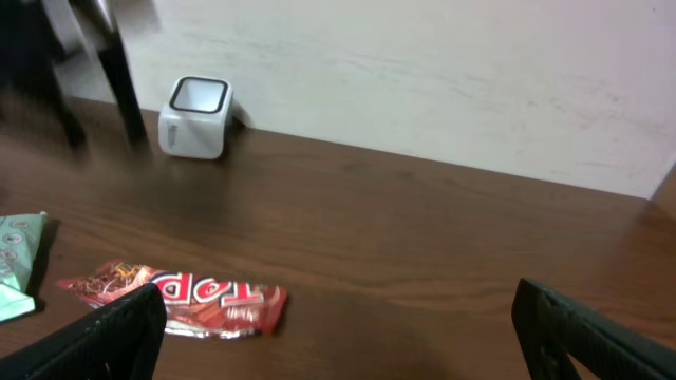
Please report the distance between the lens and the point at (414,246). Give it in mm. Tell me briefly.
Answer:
Seen from the camera, the point at (414,246) lies at a depth of 390 mm.
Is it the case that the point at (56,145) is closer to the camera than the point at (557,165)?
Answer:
yes
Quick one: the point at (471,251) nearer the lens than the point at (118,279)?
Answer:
no
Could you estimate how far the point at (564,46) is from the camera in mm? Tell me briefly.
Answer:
From the viewpoint of this photo, the point at (564,46) is 508 mm away.
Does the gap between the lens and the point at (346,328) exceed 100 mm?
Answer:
yes
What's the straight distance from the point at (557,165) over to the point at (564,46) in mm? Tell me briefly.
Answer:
The distance separating the point at (557,165) and the point at (564,46) is roughly 198 mm.
